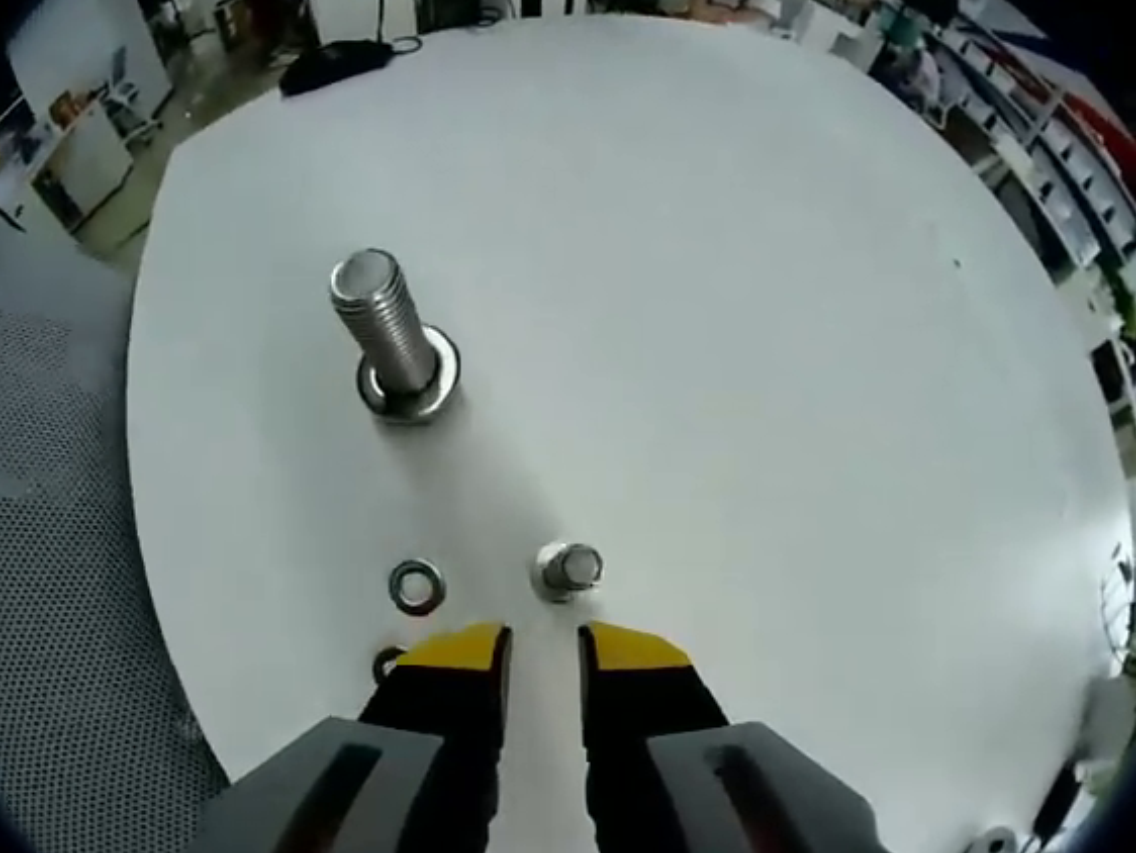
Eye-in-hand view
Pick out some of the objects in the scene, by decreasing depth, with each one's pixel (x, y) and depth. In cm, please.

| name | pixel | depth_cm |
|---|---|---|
| metal washer | [421, 407] | 14.1 |
| large metal bolt | [409, 368] | 12.8 |
| metal washer | [385, 661] | 12.8 |

